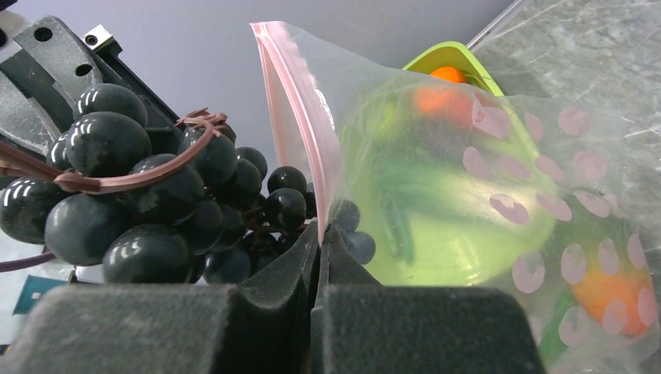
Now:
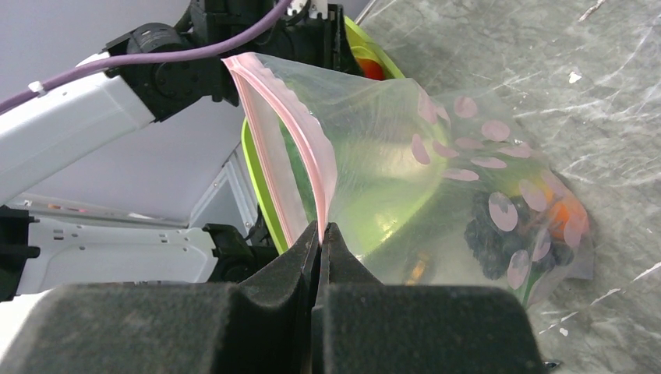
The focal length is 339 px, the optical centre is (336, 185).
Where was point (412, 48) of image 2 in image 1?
[537, 76]
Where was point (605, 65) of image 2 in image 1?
out of view
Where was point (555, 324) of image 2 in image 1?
out of view
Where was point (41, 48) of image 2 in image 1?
[188, 46]
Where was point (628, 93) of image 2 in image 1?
out of view
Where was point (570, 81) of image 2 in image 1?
out of view
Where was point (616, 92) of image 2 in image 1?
out of view
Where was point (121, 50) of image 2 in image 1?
moved
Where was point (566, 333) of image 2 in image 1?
out of view
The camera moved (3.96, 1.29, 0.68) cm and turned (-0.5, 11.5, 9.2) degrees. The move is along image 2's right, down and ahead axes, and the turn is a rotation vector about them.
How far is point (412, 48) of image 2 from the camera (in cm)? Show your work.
In image 1: (537, 76)
Lens distortion: small
Without the rotation = (537, 76) rotated by (0.5, -11.5, -9.2) degrees = (437, 59)
Disparity in x = 437 - 412 = 25 px
Pixels from centre = 437 - 336 = 101 px
Depth = (focal length * move right - pixels from centre * move ahead) / disparity = (339 * 3.96 - 101 * 0.68) / 25 = (1342.44 - 68.68) / 25 = 1273.76 / 25 = 51.0 cm
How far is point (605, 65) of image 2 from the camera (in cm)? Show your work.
In image 1: out of view, so can't triangulate
Depth ~ 34.0 cm
